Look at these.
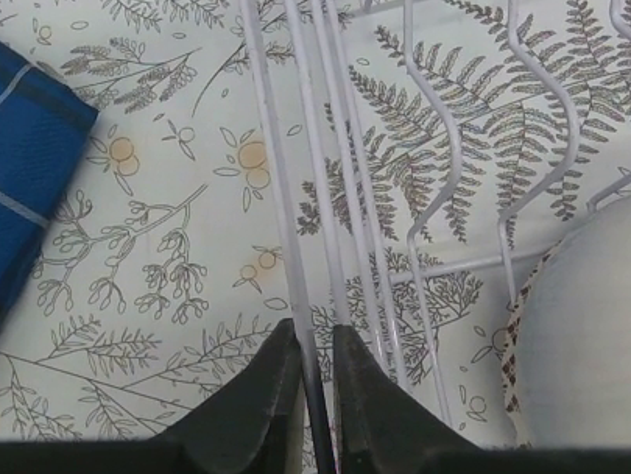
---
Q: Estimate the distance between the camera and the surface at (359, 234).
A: 21.5 centimeters
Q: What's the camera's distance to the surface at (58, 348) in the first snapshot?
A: 25.4 centimeters
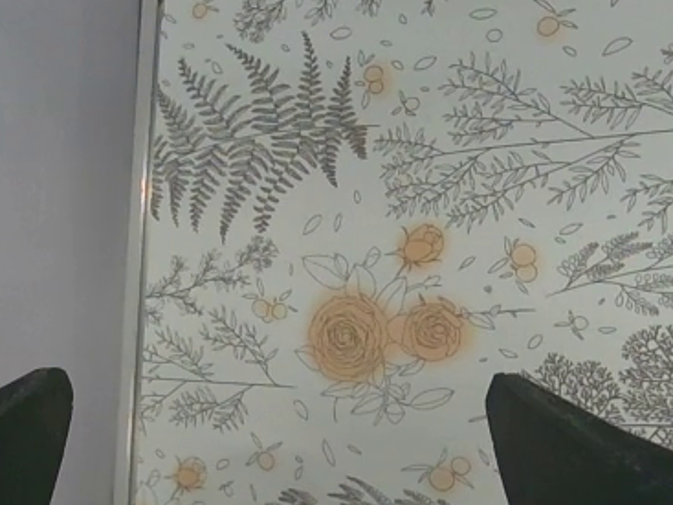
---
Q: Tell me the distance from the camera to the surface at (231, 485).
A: 36.5 centimeters
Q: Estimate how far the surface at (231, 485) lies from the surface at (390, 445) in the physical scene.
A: 9.0 centimeters
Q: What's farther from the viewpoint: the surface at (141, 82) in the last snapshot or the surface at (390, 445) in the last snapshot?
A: The surface at (141, 82) in the last snapshot
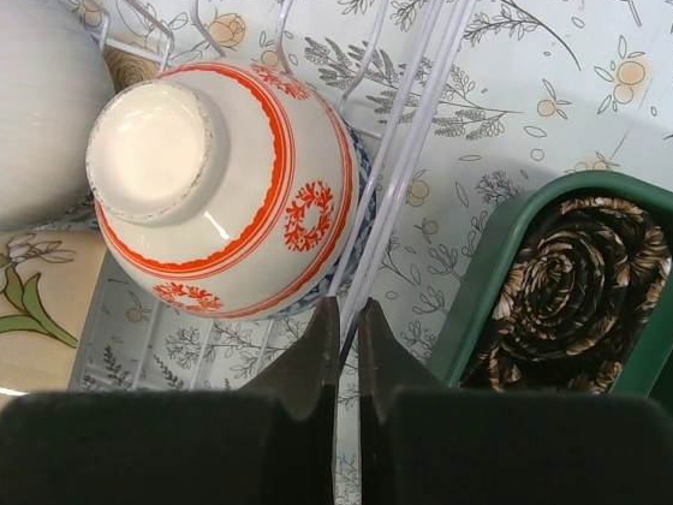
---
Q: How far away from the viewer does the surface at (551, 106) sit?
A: 22.7 centimeters
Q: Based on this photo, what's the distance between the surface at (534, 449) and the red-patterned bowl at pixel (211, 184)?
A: 13.6 centimeters
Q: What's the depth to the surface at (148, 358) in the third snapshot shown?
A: 27.5 centimeters
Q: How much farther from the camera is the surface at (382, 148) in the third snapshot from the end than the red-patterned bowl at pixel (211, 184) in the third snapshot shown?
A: 9.1 centimeters
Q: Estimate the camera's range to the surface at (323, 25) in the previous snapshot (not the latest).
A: 35.7 centimeters
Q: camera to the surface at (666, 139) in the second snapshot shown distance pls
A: 30.0 centimeters
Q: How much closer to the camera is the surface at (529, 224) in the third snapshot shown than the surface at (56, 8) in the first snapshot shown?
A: 12.0 centimeters
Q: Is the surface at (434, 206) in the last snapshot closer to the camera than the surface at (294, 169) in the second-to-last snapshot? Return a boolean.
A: True
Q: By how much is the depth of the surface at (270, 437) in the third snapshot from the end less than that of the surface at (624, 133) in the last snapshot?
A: 14.5 centimeters
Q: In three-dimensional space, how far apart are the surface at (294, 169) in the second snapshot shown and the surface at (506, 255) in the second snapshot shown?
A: 11.1 centimeters
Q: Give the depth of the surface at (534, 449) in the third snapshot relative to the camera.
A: 3.1 centimeters
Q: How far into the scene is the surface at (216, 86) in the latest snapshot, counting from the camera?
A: 16.1 centimeters
